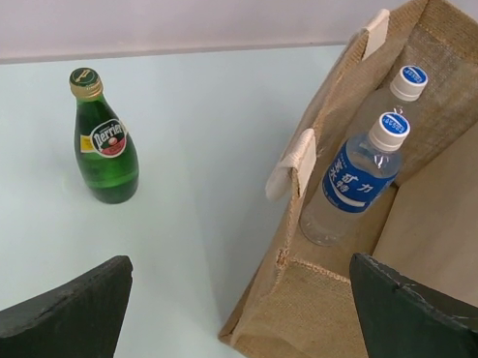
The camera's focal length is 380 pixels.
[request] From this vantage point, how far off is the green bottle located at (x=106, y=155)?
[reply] 40.8 cm
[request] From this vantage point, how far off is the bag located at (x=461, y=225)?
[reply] 37.7 cm
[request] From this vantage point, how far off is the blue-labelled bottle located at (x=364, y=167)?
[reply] 36.2 cm
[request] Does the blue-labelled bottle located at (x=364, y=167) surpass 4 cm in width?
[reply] Yep
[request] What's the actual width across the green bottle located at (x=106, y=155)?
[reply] 5.5 cm
